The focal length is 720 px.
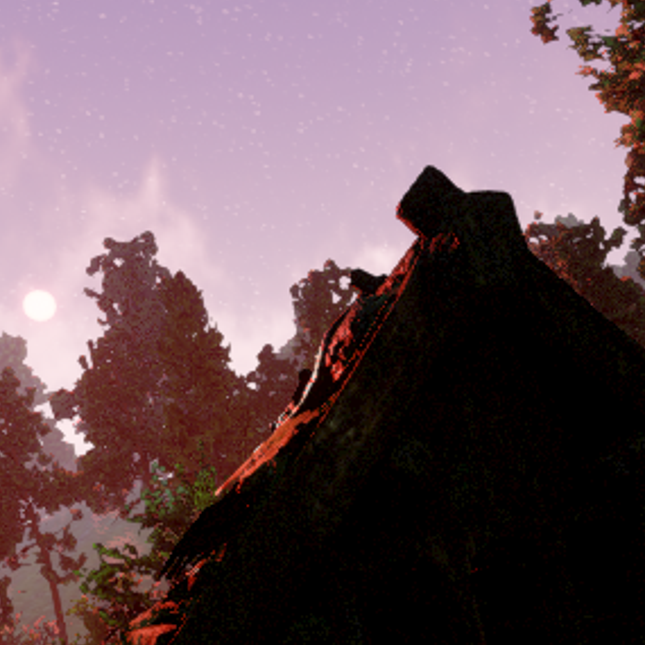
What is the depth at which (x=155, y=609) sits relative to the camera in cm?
357

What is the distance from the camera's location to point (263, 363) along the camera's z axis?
212ft

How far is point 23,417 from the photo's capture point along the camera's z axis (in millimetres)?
65637

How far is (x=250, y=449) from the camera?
201 feet

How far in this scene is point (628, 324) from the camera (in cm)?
4400

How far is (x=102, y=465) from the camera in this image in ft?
202

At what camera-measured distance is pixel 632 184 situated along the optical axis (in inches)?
2014

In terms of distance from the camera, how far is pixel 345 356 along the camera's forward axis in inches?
178
